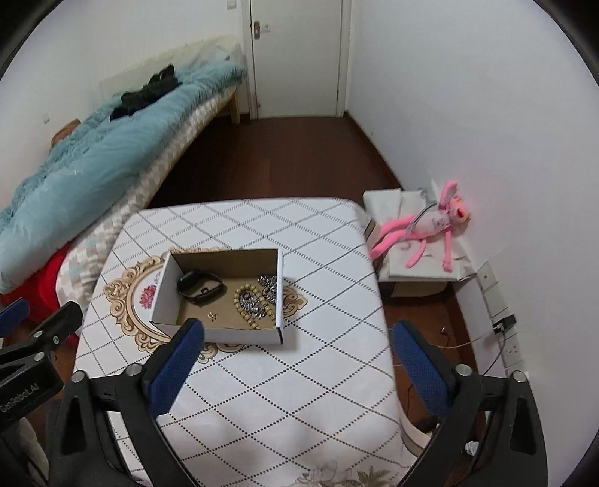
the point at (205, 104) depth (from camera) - 105 cm
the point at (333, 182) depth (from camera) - 130 cm
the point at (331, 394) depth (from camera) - 27 cm
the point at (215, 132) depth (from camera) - 183 cm
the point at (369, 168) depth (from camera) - 141 cm
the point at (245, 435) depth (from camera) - 23 cm
